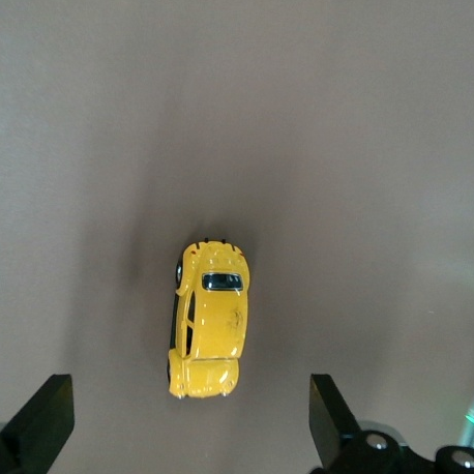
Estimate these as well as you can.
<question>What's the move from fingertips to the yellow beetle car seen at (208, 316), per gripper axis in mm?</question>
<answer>right 5 millimetres; up 5 millimetres; forward 73 millimetres</answer>
